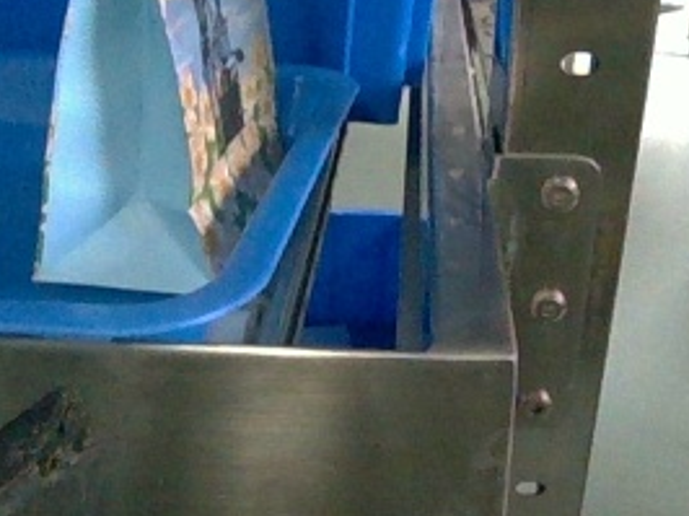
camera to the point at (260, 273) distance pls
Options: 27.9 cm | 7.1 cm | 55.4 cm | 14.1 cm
27.9 cm

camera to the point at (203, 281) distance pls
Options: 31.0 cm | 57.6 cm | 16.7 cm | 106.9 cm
31.0 cm

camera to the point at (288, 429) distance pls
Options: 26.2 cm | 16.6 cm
26.2 cm

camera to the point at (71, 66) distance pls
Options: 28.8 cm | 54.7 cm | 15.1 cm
28.8 cm

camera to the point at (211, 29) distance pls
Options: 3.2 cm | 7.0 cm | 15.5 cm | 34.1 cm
34.1 cm

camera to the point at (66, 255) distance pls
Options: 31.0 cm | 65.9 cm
31.0 cm

